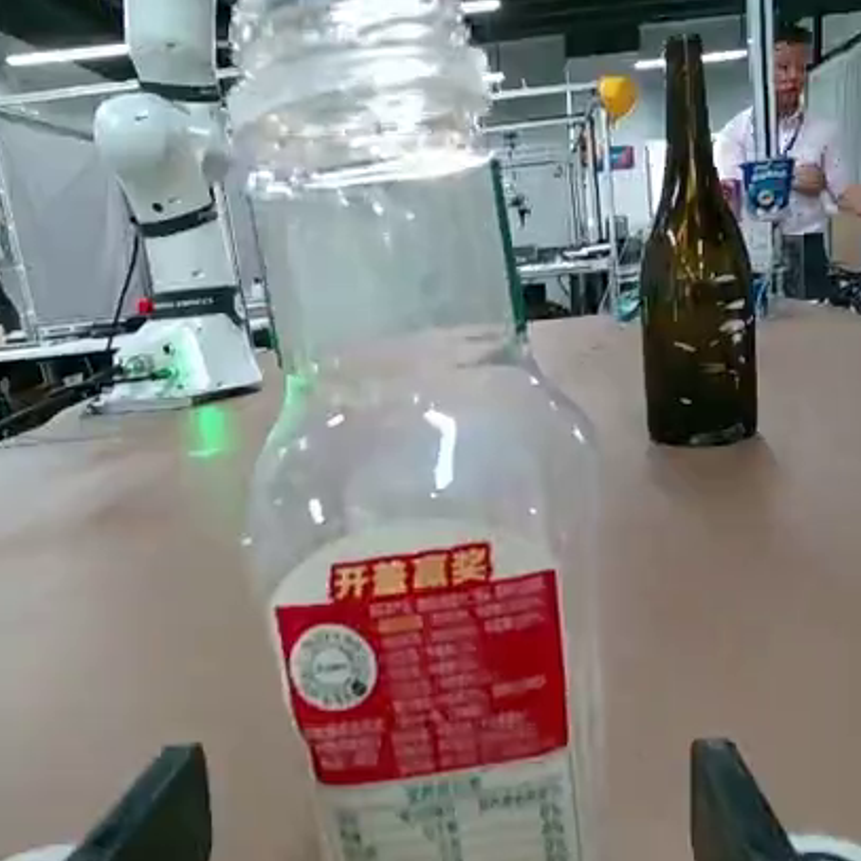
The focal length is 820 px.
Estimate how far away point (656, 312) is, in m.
0.617
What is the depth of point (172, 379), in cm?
107.7
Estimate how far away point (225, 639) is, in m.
0.376
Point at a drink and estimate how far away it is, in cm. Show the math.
Position in the image: (694, 269)
Edge pixels: (686, 36), (703, 444)
Span in the image = sqrt((703 - 686)^2 + (444 - 36)^2) = 408 px
Actual span ≈ 29.1 cm
Distance from the camera = focal length * actual span / span in the image = 820 * 29.1 / 408 = 58.5 cm
